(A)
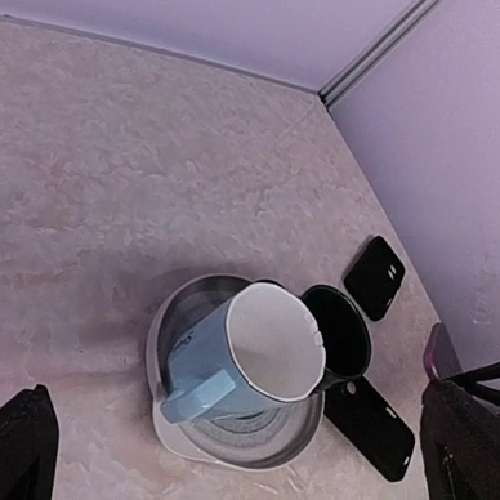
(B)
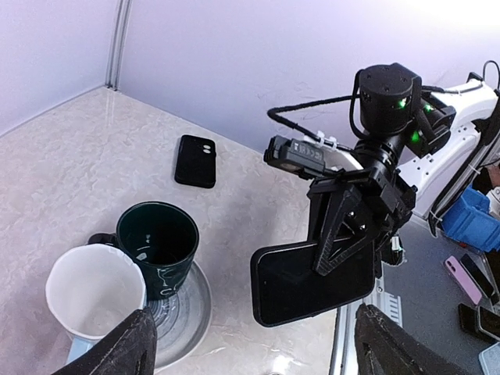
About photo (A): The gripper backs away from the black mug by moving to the left.
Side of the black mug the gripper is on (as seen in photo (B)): right
